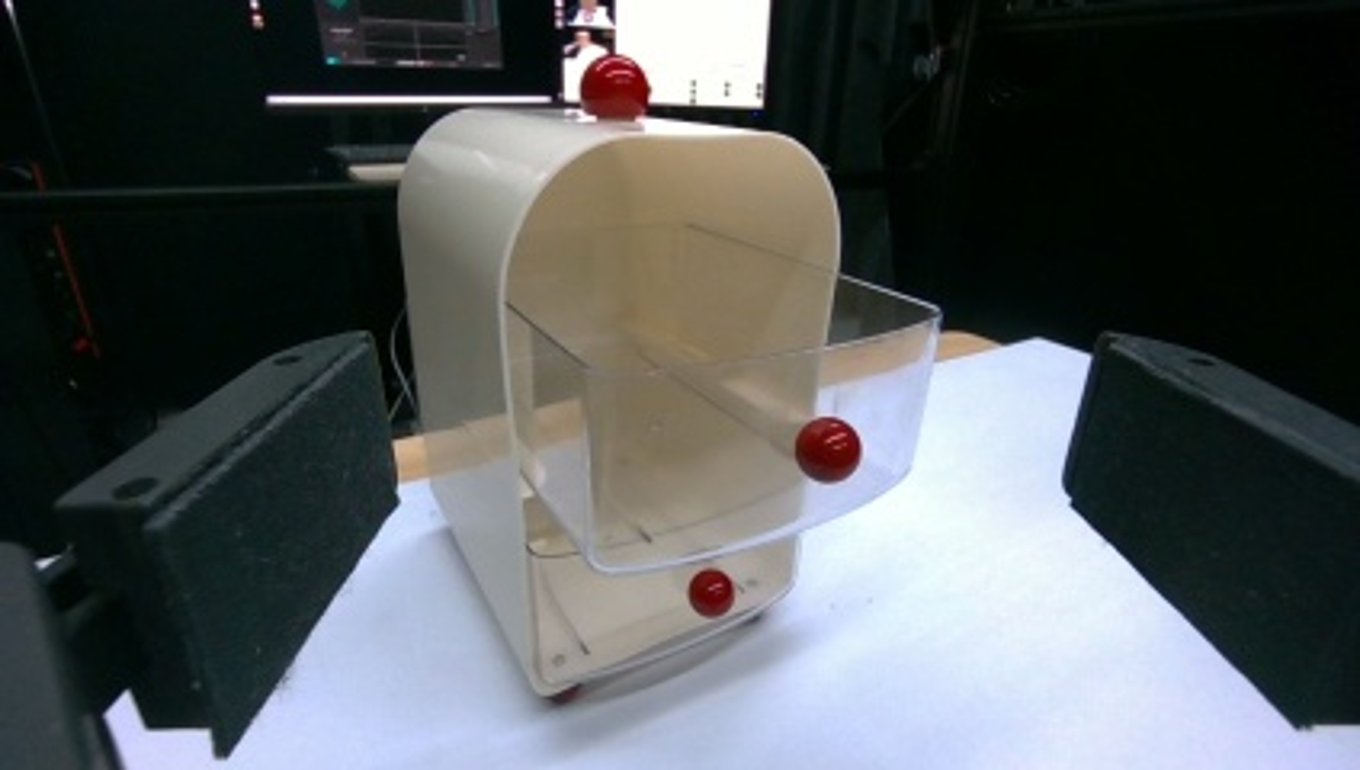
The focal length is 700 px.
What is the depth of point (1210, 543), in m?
0.071
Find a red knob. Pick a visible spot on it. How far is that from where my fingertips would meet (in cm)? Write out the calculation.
Where the fingertips would meet: at (741, 397), depth ≈ 11.2 cm
Red knob: at (832, 450), depth ≈ 17.8 cm
Ahead = object depth − fingertip depth = 17.8 − 11.2 = 6.6 cm
Right of the fingertips ≈ 2.9 cm
Down from the fingertips ≈ 1.5 cm
Straight-line distance = √(ahead² + right² + down²) = √(6.6² + 2.9² + 1.5²) = 7.4 cm
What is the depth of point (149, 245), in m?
1.671
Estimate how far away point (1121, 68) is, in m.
1.199
